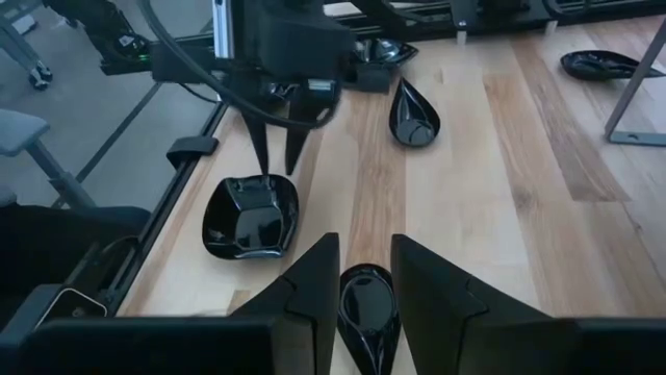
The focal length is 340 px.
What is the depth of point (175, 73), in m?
0.232
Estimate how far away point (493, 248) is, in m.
0.255
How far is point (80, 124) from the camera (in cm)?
212.3
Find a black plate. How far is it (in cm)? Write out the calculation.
Position in the image: (251, 218)
Edges: (204, 217), (298, 217)
Size in the image = 298 - 204 = 94 px
True size ≈ 8.4 cm
Depth = focal length · true size / size in the image = 340 · 8.4 / 94 = 30.4 cm
